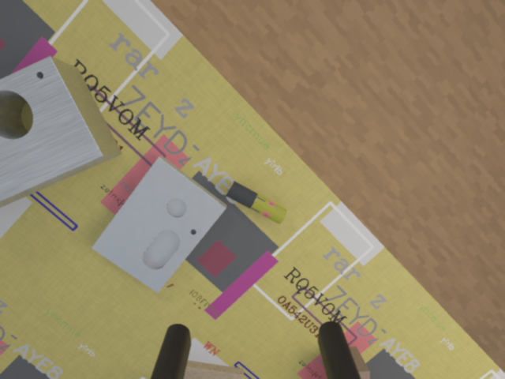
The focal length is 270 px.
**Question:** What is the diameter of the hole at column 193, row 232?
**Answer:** approx. 6 mm

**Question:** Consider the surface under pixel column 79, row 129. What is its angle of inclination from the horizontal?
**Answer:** approx. 0 degrees

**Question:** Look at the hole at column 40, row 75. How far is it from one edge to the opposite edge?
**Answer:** approx. 6 mm

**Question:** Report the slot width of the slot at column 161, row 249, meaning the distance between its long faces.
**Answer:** approx. 26 mm

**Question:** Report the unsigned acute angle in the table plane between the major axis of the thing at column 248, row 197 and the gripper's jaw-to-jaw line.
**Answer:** approx. 30 degrees

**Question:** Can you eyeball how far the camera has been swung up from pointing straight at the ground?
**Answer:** approx. 11 degrees

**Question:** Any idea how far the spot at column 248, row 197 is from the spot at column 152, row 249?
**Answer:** approx. 122 mm

